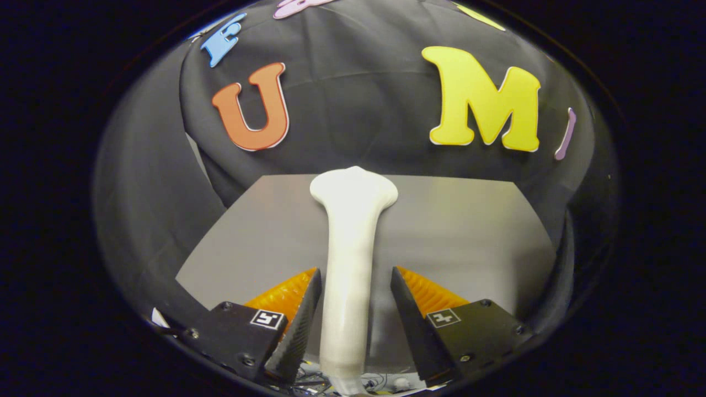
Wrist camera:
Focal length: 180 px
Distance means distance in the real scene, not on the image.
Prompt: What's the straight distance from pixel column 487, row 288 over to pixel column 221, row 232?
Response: Roughly 0.298 metres in a straight line.

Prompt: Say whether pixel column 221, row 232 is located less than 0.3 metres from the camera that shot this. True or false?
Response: True

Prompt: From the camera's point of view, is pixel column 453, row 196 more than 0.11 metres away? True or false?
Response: True

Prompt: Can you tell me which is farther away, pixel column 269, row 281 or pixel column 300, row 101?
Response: Pixel column 300, row 101 is the more distant one.

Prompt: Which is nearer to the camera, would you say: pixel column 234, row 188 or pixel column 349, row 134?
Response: That would be pixel column 349, row 134.

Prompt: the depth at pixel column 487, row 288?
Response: It's about 0.096 metres away.

